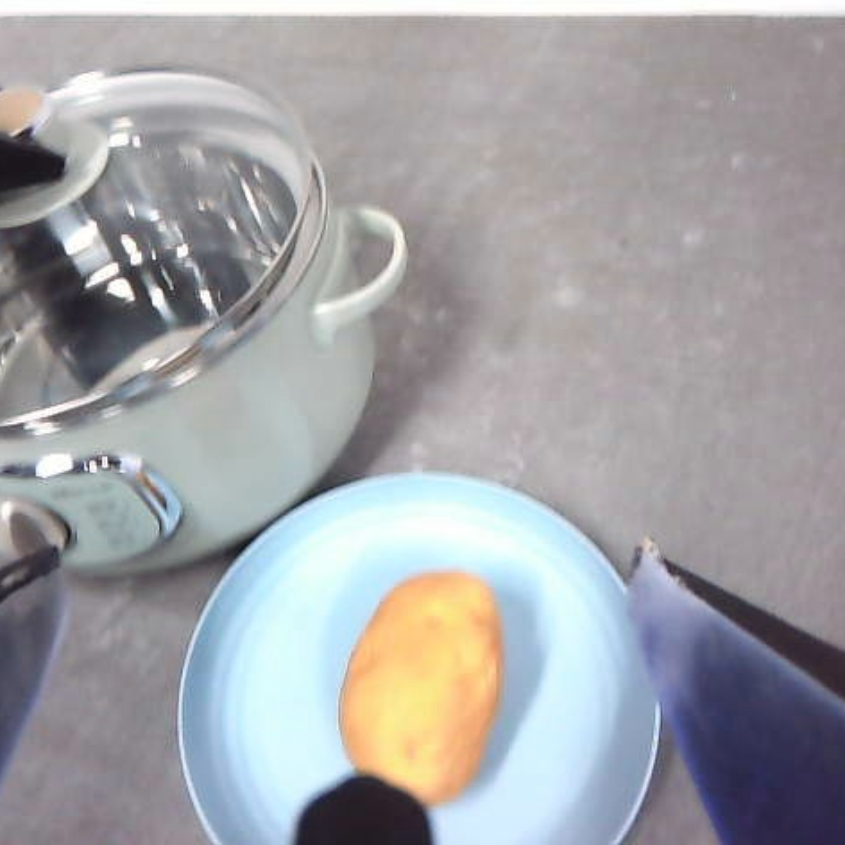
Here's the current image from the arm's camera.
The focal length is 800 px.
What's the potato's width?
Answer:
About 5.9 centimeters
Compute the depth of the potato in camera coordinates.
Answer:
About 30.4 centimeters
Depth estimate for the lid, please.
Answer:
About 47.4 centimeters
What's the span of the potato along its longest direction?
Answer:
About 8.4 centimeters
